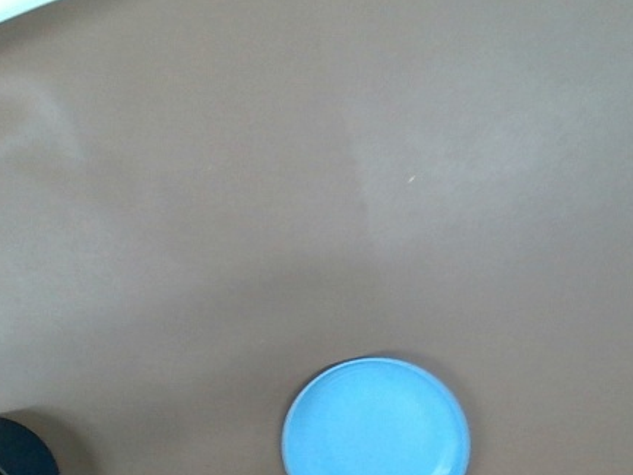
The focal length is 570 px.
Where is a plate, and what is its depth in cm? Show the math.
Position in the image: (376, 431)
Opposite edges: (282, 445), (468, 445)
Apparent size = 468 − 282 = 186 px
True size ≈ 20.3 cm
Distance = focal length × true size ÷ apparent size = 570 × 20.3 ÷ 186 = 62.2 cm
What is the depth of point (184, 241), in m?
0.62
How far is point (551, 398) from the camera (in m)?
0.62
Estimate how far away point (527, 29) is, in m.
0.55
